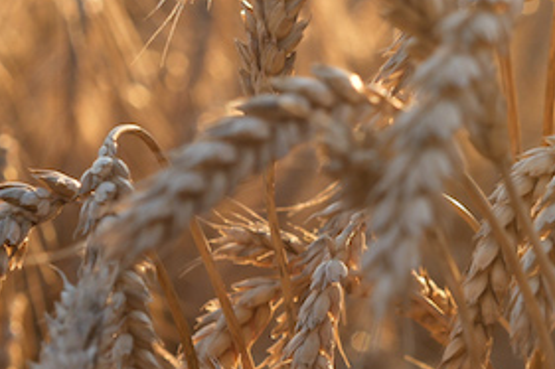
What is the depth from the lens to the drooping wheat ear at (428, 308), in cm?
91.1
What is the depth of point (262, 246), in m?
0.94
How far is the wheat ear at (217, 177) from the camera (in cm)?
68.9
